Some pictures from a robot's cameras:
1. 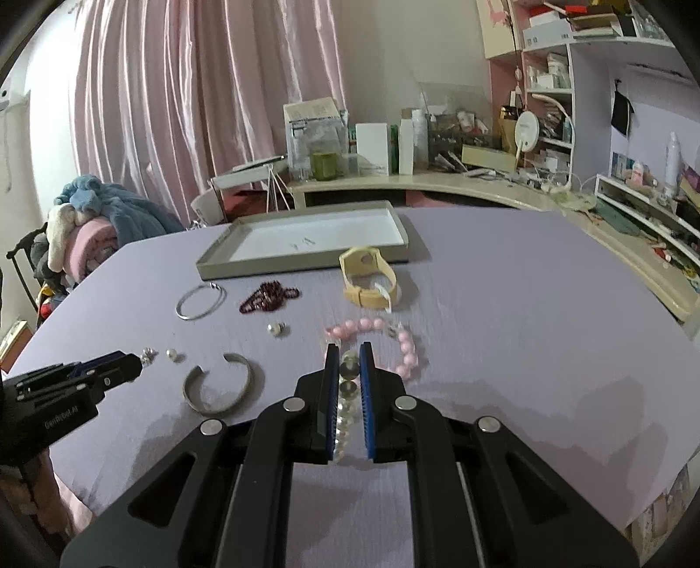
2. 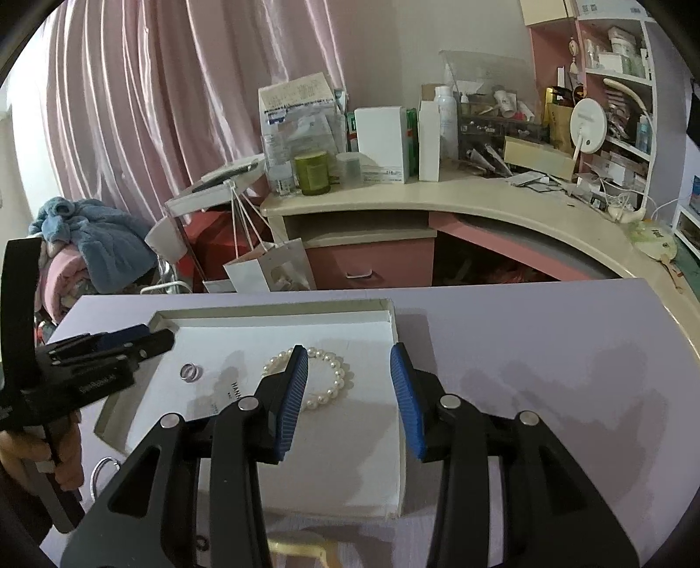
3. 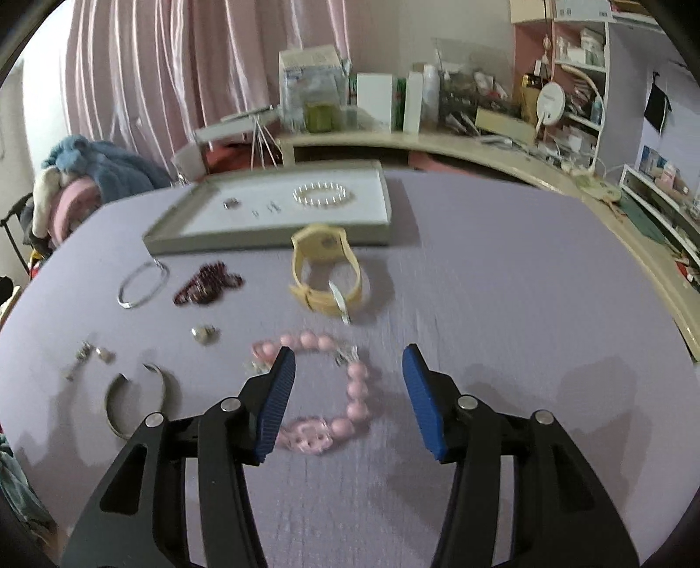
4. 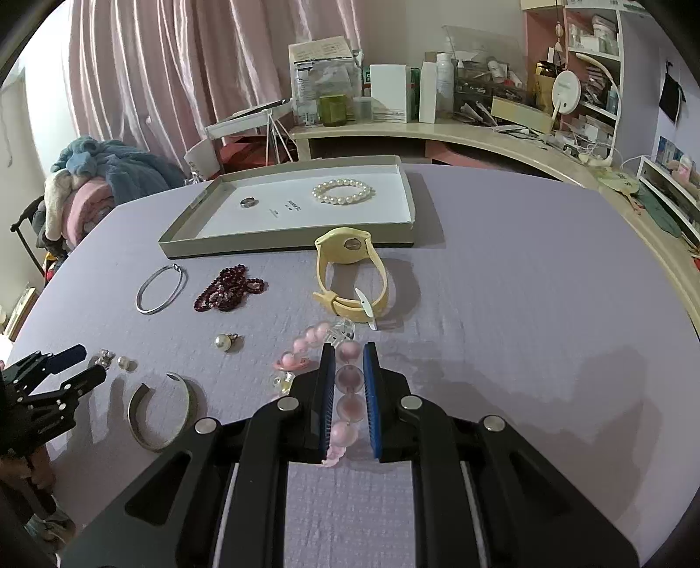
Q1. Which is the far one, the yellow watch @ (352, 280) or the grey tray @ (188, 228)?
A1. the grey tray

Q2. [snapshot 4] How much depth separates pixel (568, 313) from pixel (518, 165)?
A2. 14.6 inches

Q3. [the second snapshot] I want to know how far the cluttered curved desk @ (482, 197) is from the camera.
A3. 20.1 inches

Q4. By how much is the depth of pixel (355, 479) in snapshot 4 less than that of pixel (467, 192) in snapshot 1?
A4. 22.7 inches

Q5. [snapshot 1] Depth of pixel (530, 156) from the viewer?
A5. 31.0 inches

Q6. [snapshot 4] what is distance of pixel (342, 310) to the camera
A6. 7.5 inches

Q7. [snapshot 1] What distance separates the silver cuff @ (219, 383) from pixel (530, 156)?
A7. 45.6 inches

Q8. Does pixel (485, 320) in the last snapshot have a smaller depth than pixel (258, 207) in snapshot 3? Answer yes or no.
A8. yes

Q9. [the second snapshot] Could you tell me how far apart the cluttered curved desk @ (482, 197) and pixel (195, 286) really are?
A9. 31.3 inches

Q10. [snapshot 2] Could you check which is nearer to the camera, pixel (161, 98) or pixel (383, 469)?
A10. pixel (383, 469)

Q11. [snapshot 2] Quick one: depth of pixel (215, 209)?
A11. 29.3 inches

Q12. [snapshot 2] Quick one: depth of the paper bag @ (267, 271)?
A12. 22.4 inches

